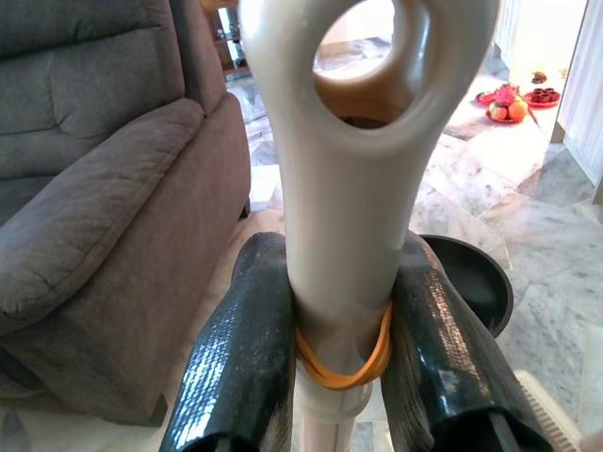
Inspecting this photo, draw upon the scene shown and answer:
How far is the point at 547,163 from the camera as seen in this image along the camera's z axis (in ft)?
4.57

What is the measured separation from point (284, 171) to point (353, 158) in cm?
1.2

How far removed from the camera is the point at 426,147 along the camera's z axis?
0.221 feet

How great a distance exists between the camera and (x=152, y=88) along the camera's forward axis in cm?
93.3

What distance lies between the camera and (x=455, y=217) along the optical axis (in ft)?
4.15

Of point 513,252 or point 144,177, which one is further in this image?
point 513,252

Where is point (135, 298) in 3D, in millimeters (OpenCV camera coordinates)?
(-329, 139, 743)

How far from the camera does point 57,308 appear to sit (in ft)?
1.91

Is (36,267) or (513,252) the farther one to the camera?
(513,252)

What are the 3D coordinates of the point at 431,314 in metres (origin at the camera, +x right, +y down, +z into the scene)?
(0.020, 0.014, 0.062)

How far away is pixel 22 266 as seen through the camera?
0.56 metres

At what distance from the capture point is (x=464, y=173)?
56.65 inches

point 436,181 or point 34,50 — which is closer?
point 34,50

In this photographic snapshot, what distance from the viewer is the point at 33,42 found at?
3.063 ft

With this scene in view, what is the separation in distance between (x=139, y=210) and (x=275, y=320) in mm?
786

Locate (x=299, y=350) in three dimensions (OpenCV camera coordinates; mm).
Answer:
(-1, 24, 75)

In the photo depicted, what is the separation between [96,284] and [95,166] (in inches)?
11.16

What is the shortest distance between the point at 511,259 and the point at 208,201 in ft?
2.81

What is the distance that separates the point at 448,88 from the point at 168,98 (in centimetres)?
101.6

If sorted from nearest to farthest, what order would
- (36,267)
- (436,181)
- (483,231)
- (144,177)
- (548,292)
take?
(36,267) < (144,177) < (548,292) < (483,231) < (436,181)

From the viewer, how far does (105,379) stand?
758 mm

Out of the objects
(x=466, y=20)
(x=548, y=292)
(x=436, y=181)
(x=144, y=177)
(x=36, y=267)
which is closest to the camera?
(x=466, y=20)

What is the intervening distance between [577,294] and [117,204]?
108.7 centimetres
